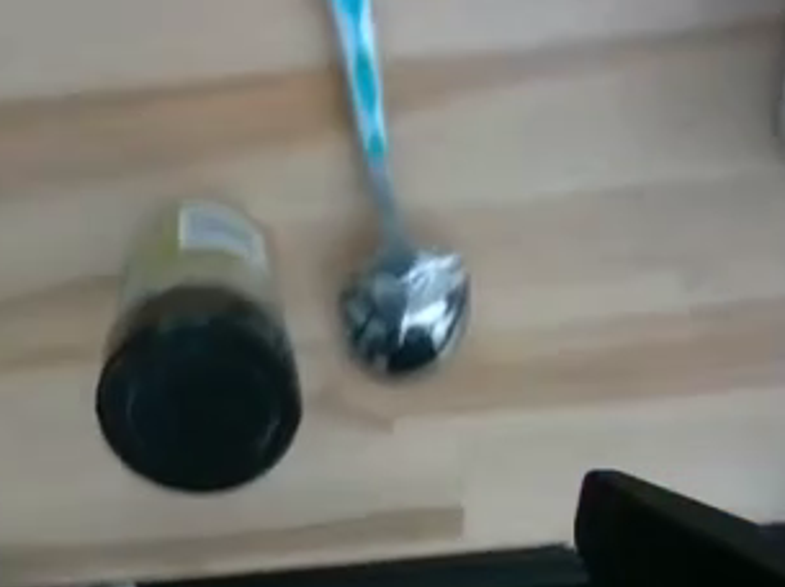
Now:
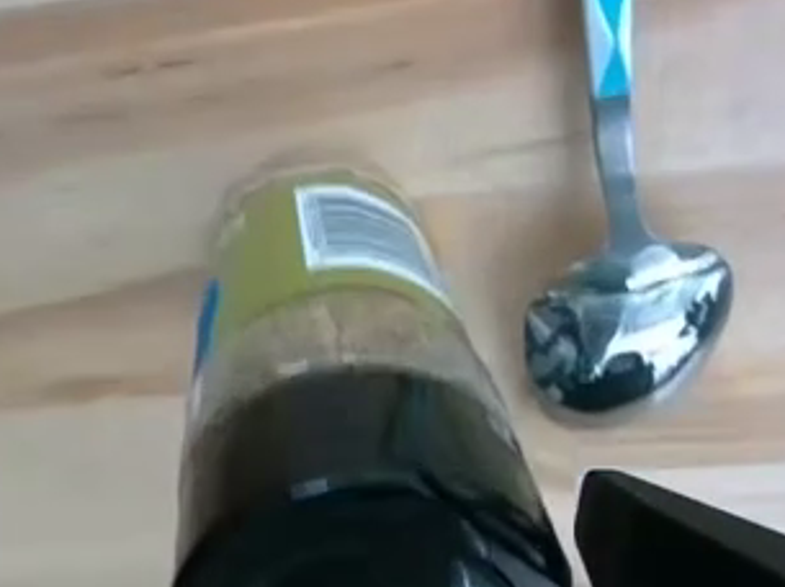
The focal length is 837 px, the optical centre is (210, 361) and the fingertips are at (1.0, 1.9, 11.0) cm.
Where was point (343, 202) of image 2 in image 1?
[208, 213]
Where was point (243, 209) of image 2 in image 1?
[151, 225]
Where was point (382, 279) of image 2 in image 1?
[223, 251]
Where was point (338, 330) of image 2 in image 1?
[192, 272]
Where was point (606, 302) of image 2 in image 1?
[394, 290]
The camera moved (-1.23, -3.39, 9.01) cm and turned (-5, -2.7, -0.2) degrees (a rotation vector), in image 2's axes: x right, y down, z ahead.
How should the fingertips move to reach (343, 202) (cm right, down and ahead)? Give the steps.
In image 1: (208, 213)
Lens distortion: small
Without the rotation = (208, 213) rotated by (5, 2.7, 0.2) degrees = (248, 136)
Shift in x = 248 - 343 = -95 px
Pixels from centre = 248 - 210 = 38 px
Depth = (focal length · move right - pixels from centre · move ahead) / shift = (837 · (-1.23) - 38 · 9.01) / (-95) = (-1029.51 - 342.38) / (-95) = -1371.89 / (-95) = 14.4 cm
Right of the camera = (x - centre x) · depth / focal length = (343 - 210) · 14.4 / 837 = 2.3 cm
Down from the camera = (y - centre y) · depth / focal length = (202 - 361) · 14.4 / 837 = -2.7 cm
From the fingertips = (right, down, depth) - fingertips = (2.3, -2.7, 14.4) - (1.0, 1.9, 11.0) = (1.3, -4.6, 3.4) cm
Between the fingers? no
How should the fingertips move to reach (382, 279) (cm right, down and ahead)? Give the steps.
In image 1: (223, 251)
Lens distortion: small
Without the rotation = (223, 251) rotated by (5, 2.7, 0.2) degrees = (264, 175)
Shift in x = 264 - 382 = -118 px
Pixels from centre = 264 - 210 = 54 px
Depth = (focal length · move right - pixels from centre · move ahead) / shift = (837 · (-1.23) - 54 · 9.01) / (-118) = (-1029.51 - 486.54) / (-118) = -1516.05 / (-118) = 12.8 cm
Right of the camera = (x - centre x) · depth / focal length = (382 - 210) · 12.8 / 837 = 2.6 cm
Down from the camera = (y - centre y) · depth / focal length = (279 - 361) · 12.8 / 837 = -1.3 cm
From the fingertips = (right, down, depth) - fingertips = (2.6, -1.3, 12.8) - (1.0, 1.9, 11.0) = (1.6, -3.2, 1.8) cm
Between the fingers? no
